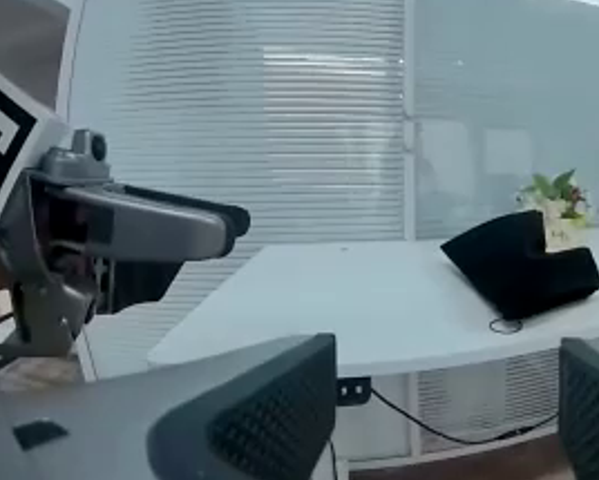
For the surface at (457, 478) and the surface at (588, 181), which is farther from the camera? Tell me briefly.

It's the surface at (457, 478).

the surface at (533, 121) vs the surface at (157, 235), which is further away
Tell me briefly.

The surface at (533, 121).

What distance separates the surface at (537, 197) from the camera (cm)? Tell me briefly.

It's about 67.6 cm away.

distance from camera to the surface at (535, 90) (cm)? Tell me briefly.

Approximately 80.1 cm.

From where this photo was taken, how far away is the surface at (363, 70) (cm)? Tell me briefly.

Approximately 89.5 cm.

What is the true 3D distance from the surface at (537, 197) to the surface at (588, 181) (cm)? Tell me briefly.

Around 39.7 cm.

